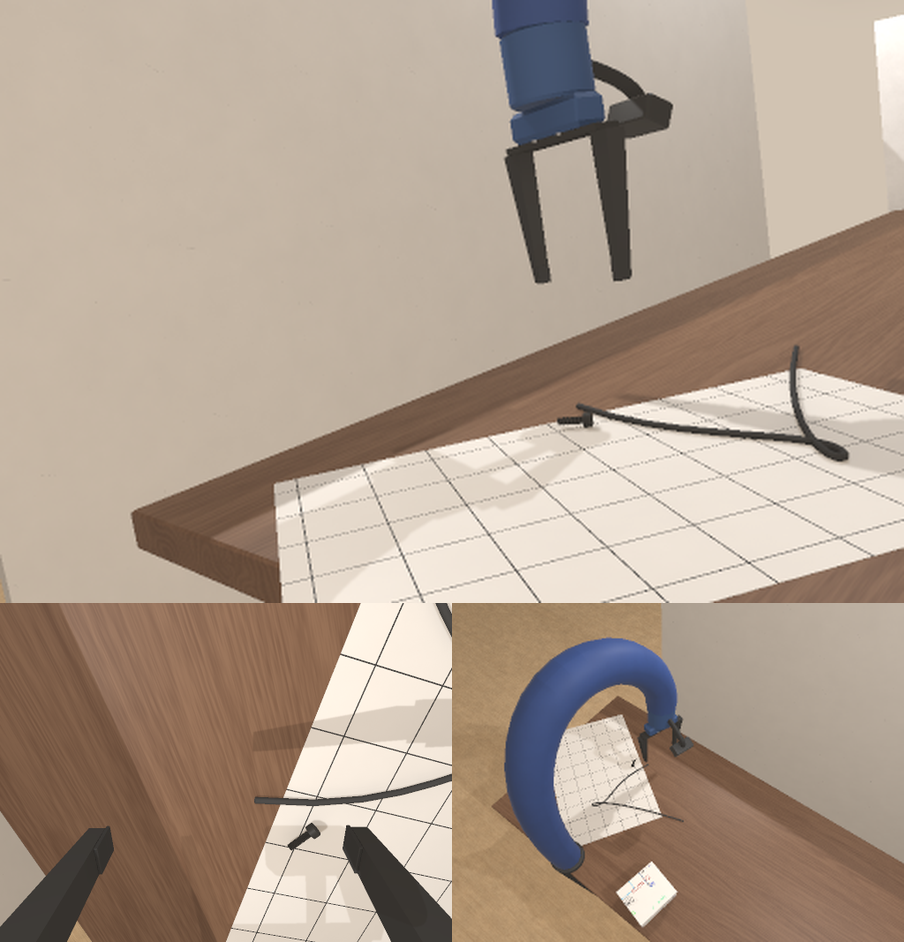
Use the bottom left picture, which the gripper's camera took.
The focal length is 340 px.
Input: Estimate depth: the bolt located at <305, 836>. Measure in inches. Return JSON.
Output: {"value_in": 10.1}
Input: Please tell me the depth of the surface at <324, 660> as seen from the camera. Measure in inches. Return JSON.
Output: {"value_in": 8.2}
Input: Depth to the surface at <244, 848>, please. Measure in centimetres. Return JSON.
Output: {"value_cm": 26.7}
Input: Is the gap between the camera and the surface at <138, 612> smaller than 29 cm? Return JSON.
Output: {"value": true}
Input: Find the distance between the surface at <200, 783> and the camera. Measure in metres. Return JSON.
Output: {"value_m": 0.242}
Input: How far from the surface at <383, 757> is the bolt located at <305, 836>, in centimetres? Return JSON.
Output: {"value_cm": 8.0}
